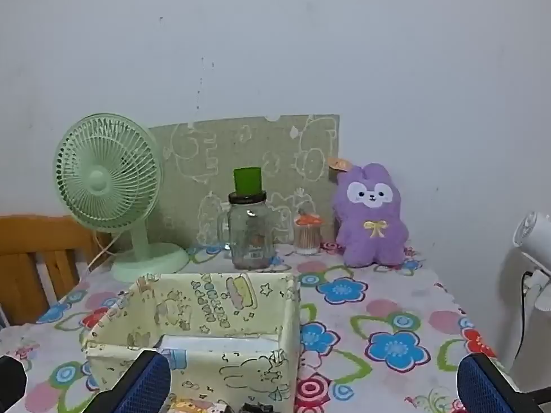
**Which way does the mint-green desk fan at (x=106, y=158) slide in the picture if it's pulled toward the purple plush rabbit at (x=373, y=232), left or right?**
right

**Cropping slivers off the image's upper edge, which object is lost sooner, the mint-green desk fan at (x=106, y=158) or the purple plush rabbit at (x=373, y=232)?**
the mint-green desk fan

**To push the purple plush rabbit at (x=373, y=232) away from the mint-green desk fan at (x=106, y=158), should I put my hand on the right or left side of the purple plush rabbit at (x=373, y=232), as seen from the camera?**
left

